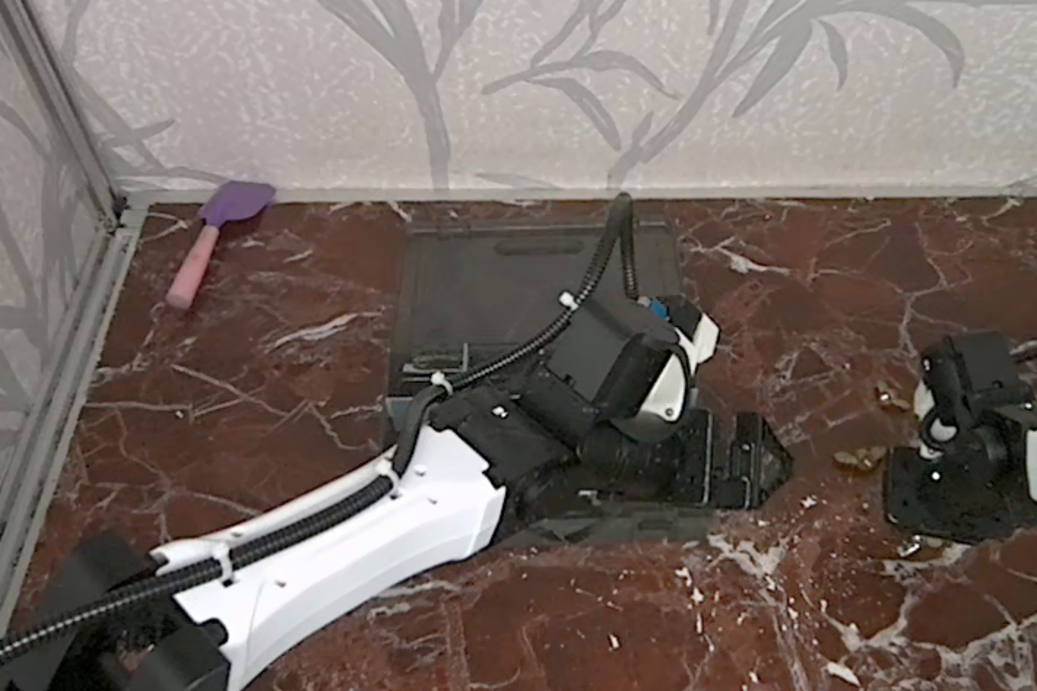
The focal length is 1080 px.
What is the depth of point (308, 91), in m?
1.175
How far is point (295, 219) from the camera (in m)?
1.229
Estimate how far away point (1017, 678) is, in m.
0.888
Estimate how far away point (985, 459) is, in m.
0.715
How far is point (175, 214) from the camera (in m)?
1.238
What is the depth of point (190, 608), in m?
0.460
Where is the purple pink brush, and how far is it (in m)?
(235, 202), 1.249 m
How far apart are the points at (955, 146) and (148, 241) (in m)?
0.932
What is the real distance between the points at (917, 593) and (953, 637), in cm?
4.5
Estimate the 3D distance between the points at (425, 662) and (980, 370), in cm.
50.4
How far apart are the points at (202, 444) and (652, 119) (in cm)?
58.6
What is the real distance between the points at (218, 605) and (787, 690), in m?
0.566
